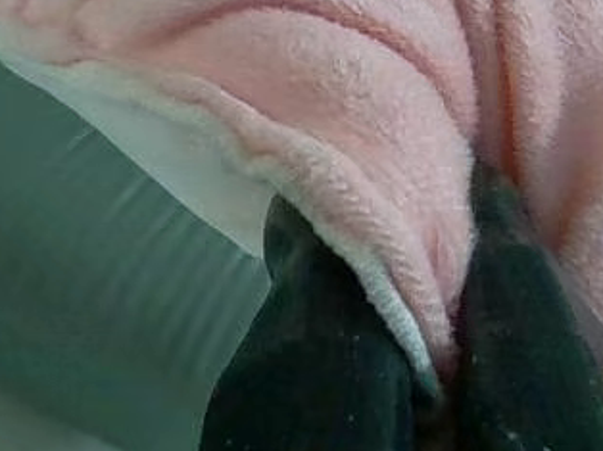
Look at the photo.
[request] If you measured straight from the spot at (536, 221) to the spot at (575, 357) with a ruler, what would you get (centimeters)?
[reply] About 3.2cm.
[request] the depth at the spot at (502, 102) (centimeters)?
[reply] About 9.8cm.
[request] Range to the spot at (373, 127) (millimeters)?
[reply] About 75mm.
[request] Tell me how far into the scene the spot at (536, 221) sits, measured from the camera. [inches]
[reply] About 3.6in.
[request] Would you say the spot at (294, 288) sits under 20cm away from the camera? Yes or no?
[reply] Yes.
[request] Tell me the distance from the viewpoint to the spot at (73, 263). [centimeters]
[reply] About 57.3cm.
